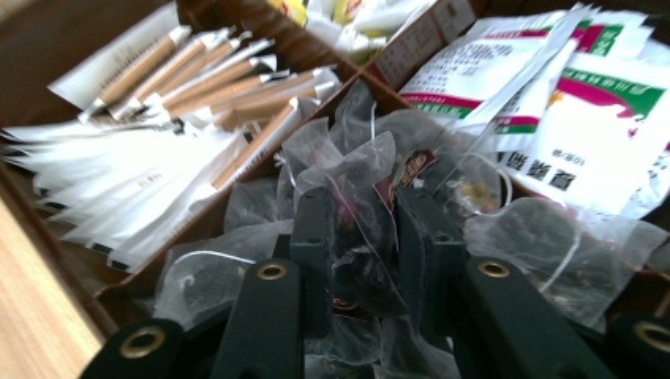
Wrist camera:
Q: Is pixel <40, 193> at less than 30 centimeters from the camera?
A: Yes.
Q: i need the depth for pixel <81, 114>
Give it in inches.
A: About 6.2 inches.
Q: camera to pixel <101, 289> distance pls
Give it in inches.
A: About 4.2 inches.
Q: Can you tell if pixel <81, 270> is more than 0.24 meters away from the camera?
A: No.
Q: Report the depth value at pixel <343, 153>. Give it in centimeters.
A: About 12.6 centimeters.
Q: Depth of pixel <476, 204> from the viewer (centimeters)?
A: About 11.5 centimeters.
